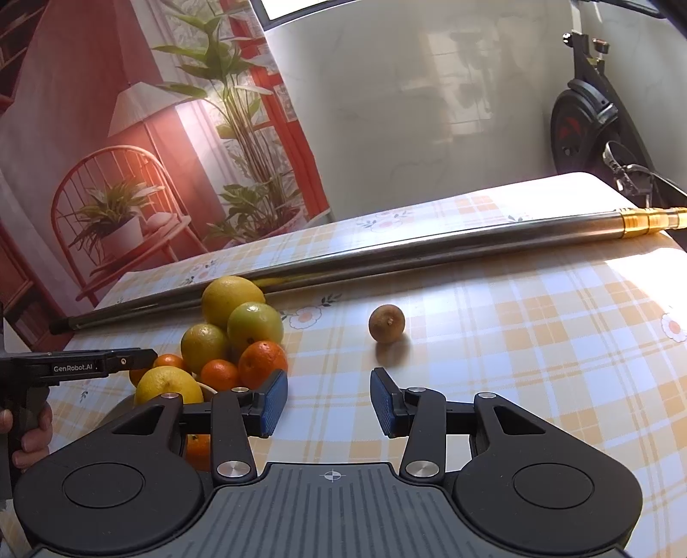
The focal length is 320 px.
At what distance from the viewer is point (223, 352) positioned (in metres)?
0.263

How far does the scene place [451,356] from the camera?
0.208 meters

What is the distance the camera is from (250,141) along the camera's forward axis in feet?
3.117

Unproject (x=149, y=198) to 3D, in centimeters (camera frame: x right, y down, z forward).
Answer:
(-55.1, -31.0, 83.5)

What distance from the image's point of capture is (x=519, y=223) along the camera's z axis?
248 mm

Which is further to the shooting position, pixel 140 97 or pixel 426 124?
pixel 426 124

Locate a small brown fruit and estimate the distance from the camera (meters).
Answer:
[387,323], 0.224 meters

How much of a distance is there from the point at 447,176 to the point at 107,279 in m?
1.366

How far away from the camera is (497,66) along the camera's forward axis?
2.911 ft

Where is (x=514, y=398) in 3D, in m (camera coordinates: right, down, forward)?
(0.113, 0.060, 0.166)

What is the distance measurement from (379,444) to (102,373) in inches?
8.47

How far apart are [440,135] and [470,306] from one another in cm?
118.8

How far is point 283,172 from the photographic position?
3.471 ft

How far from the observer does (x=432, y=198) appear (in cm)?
133.0

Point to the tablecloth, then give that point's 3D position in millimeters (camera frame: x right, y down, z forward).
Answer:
(537, 344), at (143, 30, 186)

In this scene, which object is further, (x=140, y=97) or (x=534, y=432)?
(x=140, y=97)

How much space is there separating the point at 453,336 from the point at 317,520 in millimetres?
198

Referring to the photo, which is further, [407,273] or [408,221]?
[408,221]

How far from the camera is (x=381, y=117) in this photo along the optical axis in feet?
3.715
